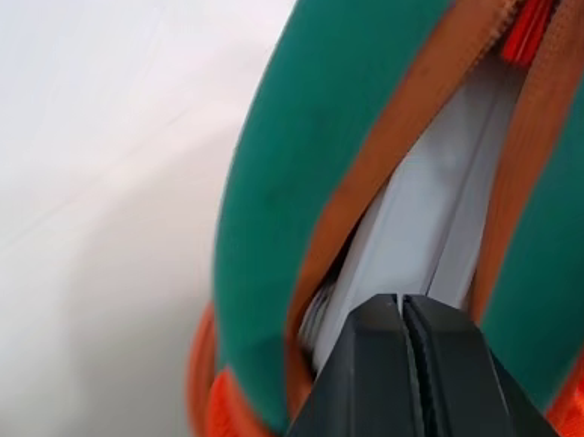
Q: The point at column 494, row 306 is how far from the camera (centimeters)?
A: 9.9 cm
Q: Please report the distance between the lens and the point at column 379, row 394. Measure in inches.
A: 2.5 in
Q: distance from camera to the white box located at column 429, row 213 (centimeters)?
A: 10.1 cm
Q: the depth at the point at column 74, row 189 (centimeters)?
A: 31.4 cm
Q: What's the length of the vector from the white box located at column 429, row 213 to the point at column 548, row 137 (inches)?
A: 0.9 in
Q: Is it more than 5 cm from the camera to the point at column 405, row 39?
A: Yes
